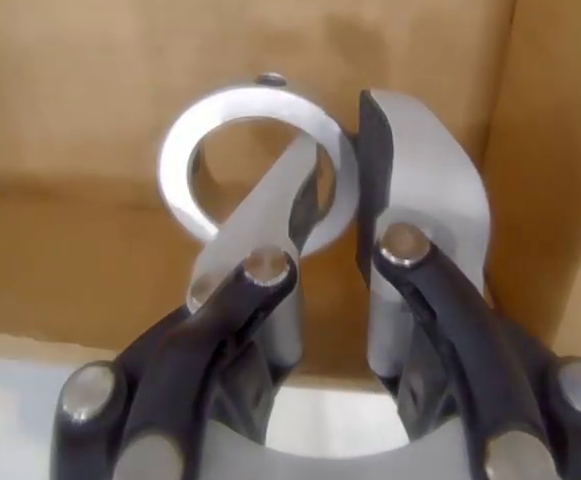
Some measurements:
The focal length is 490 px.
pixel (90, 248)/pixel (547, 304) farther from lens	pixel (90, 248)
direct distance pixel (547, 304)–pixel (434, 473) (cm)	6.9
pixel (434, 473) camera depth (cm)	6.3
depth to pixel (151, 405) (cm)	7.3
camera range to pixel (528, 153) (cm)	12.3
